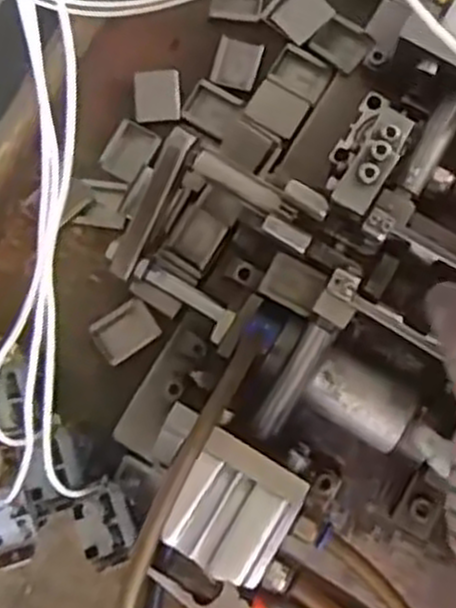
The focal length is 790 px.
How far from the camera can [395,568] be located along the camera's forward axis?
0.44 m

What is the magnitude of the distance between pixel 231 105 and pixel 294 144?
4.8cm

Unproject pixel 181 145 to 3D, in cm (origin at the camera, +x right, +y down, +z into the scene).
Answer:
(-2.4, -8.1, 39.6)

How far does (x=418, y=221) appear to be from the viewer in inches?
16.93

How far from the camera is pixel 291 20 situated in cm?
45.2

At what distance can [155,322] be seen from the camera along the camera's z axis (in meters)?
0.47

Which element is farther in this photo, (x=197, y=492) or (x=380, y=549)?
(x=380, y=549)

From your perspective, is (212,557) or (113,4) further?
(113,4)

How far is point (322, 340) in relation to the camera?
0.40 meters

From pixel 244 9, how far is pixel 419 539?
12.54 inches

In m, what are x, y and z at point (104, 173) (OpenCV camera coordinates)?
(-0.073, -0.079, 0.474)

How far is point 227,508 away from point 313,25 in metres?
0.27

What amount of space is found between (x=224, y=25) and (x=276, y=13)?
0.110ft

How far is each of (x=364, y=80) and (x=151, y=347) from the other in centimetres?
19.9

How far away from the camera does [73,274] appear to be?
0.47m

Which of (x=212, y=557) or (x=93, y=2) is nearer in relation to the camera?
(x=212, y=557)

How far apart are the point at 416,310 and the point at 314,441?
0.299ft

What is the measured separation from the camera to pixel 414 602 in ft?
1.43

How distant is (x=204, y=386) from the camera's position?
1.474 feet

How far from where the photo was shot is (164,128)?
463 millimetres

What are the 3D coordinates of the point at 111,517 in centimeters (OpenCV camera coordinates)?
(-5.5, 10.2, 41.0)
